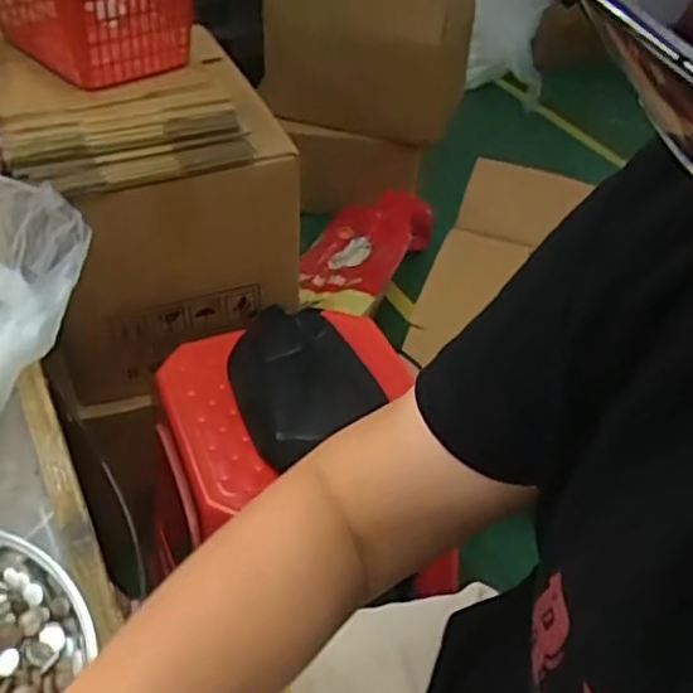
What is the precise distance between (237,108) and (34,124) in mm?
212

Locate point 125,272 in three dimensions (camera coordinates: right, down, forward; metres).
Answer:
(-0.258, -0.086, 0.859)

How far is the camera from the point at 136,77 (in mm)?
817

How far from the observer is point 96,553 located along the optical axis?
456 millimetres

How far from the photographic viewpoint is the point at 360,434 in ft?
1.212

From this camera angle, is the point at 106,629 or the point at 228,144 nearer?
the point at 106,629

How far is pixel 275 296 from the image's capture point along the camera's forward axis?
0.988 m

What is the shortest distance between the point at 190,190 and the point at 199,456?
296 millimetres

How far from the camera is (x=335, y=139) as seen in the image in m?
1.748

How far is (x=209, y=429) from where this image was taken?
2.607 ft

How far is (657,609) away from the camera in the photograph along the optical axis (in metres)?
0.252

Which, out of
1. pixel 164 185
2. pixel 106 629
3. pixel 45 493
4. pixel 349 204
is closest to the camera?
pixel 106 629

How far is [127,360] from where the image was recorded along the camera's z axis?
948mm

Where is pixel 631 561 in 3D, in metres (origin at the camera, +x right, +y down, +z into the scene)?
(0.102, 0.077, 0.263)

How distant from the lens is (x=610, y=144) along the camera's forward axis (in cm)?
192.9

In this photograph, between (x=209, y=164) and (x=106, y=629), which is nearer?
(x=106, y=629)

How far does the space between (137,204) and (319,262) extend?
84.4cm

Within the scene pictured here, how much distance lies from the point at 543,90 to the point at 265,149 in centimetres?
163.9

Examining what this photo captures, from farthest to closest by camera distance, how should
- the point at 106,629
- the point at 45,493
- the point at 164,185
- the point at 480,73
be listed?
the point at 480,73 > the point at 164,185 > the point at 45,493 > the point at 106,629

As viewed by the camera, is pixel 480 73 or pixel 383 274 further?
pixel 480 73

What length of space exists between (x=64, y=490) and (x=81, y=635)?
104 mm

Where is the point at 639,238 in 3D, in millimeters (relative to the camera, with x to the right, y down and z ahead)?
(103, -38, 259)

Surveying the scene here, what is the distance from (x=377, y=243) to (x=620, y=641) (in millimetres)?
1417
